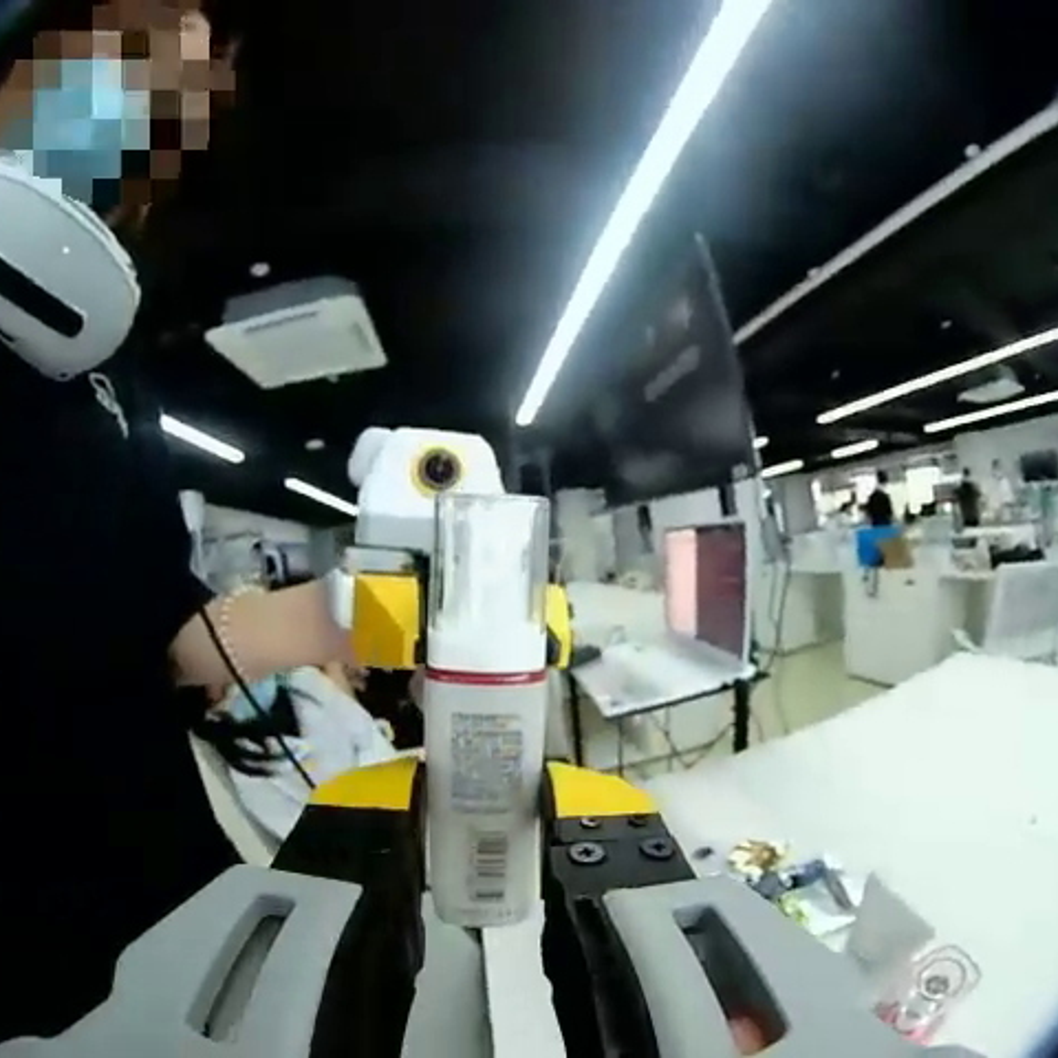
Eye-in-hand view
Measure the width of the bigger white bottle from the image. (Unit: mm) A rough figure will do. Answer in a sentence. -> It measures about 28 mm.
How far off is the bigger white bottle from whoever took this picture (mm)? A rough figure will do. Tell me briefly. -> Roughly 104 mm.
